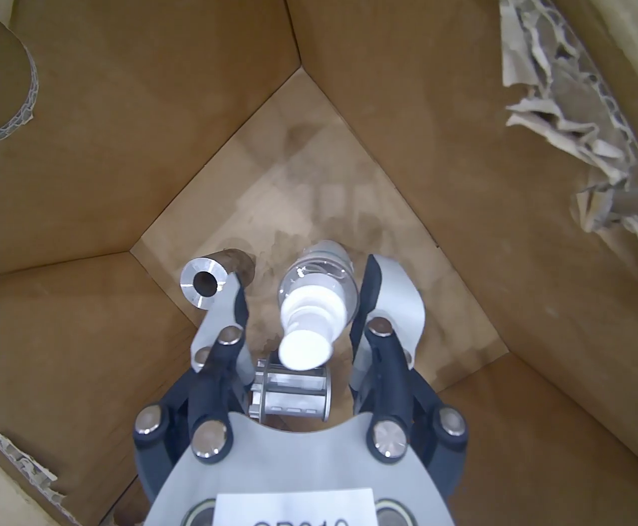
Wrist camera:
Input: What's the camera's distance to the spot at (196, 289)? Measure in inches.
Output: 6.6
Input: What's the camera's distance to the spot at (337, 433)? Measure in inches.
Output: 2.4
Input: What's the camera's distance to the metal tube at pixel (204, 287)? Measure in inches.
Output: 6.8
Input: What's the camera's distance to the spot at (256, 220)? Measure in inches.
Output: 8.0
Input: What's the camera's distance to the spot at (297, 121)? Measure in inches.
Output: 7.2
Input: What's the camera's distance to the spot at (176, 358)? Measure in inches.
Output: 7.6
